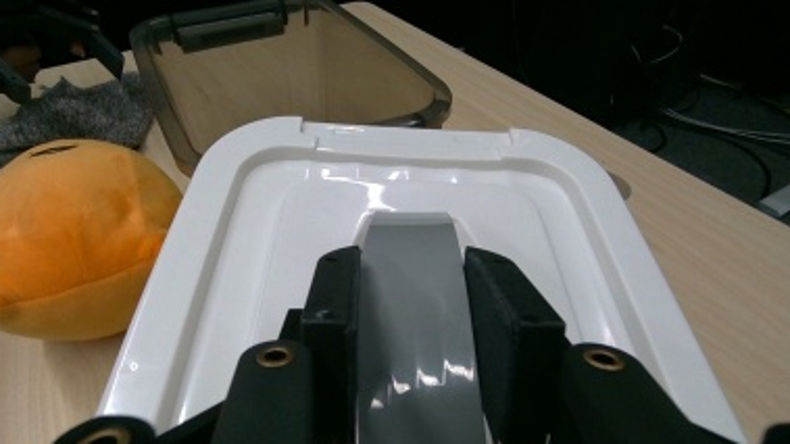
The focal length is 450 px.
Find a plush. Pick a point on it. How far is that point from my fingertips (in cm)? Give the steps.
Where the fingertips would meet: pixel (402, 276), depth ≈ 11.2 cm
Plush: pixel (67, 219), depth ≈ 24.6 cm
Ahead = object depth - fingertip depth = 24.6 - 11.2 = 13.4 cm
Right of the fingertips ≈ -17.2 cm
Down from the fingertips ≈ -2.3 cm
Straight-line distance = √(ahead² + right² + down²) = √(13.4² + (-17.2)² + (-2.3)²) = 21.9 cm
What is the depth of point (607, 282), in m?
0.151
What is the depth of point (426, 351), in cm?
8.4
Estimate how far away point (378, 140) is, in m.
0.187
